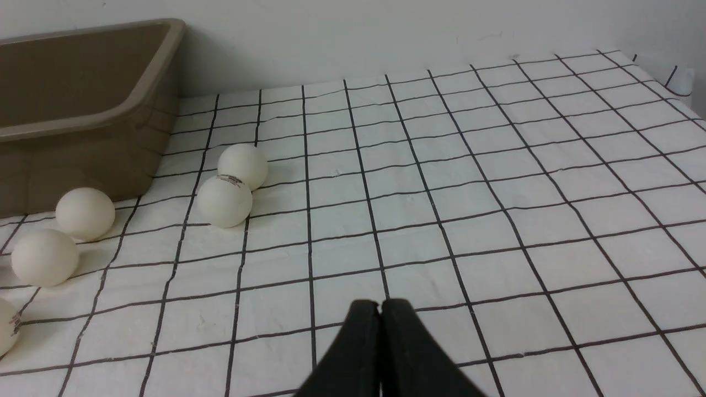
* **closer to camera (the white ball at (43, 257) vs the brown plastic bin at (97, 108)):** The white ball
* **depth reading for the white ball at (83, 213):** 37.1 centimeters
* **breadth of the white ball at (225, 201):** 3.9 centimeters
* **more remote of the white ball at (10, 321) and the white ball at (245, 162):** The white ball at (245, 162)
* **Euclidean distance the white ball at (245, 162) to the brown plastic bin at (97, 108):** 25.9 centimeters
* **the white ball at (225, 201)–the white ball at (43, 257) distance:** 12.1 centimeters
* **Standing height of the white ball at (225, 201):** 3.8 centimeters
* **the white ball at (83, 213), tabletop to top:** 3.5 centimeters
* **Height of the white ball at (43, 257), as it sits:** 3.6 centimeters
